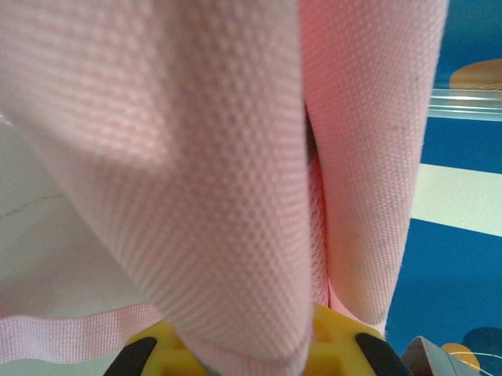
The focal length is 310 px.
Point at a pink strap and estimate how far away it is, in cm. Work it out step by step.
Pixel: (75, 340)
Edges: (79, 317), (83, 360)
Apparent span = sqrt((83 - 79)^2 + (360 - 317)^2) = 43 px
Actual span ≈ 2.2 cm
Distance = focal length * actual span / apparent span = 310 * 2.2 / 43 = 15.9 cm
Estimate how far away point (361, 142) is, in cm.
6.4
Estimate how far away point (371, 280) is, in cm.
8.1
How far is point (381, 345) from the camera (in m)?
0.06
